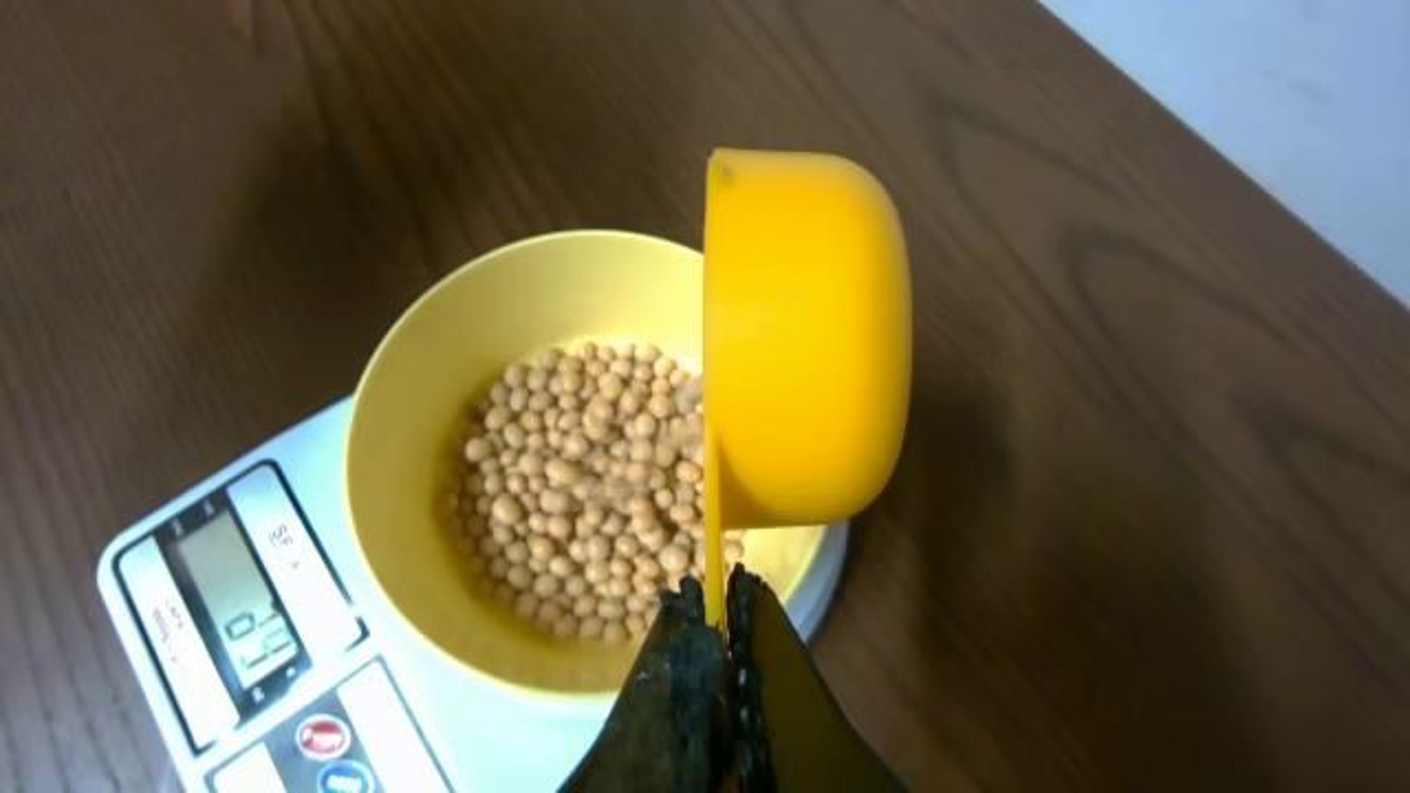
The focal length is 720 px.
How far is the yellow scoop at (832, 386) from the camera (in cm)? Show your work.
Real size ≈ 2.9 cm
Edges: (706, 386), (908, 386)
Apparent size = 908 − 706 = 202 px
Depth = focal length × real size / apparent size = 720 × 2.9 / 202 = 10.3 cm
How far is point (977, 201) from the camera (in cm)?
32.4
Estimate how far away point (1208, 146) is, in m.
0.351
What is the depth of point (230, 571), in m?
0.217
